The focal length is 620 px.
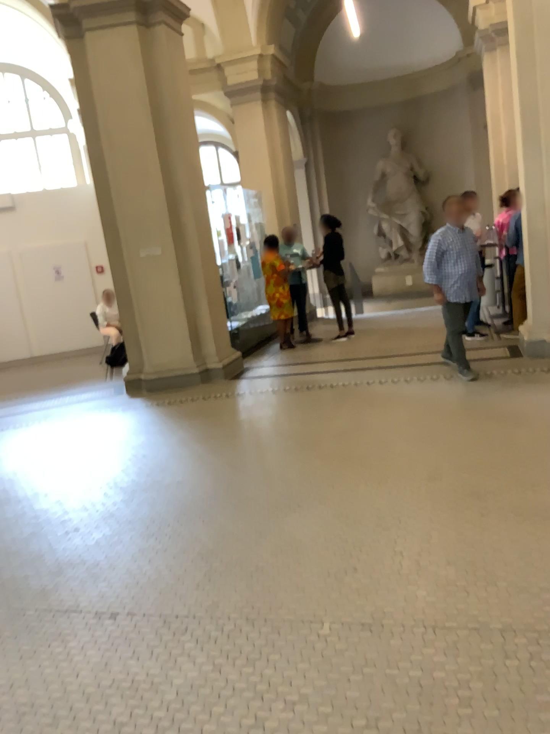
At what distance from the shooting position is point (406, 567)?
272 centimetres

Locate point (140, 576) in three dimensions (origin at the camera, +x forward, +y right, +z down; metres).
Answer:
(2.99, -0.66, 1.02)

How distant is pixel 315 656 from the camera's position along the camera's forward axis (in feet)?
7.29

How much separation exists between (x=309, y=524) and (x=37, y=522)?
5.72 ft

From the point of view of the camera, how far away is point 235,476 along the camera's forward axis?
4148 mm

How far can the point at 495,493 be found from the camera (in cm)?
333

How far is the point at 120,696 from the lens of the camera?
2168 millimetres

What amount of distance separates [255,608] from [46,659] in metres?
0.85

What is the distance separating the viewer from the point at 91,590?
2.92m

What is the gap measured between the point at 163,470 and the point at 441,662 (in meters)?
2.71

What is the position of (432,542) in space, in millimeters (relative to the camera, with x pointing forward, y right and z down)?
(2910, 738, 834)

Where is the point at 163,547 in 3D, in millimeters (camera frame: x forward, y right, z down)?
(3252, -594, 962)

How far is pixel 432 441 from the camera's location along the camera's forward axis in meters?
4.26

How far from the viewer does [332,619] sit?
243 centimetres

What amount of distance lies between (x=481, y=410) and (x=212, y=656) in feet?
10.3

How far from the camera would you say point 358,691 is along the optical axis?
2031 millimetres
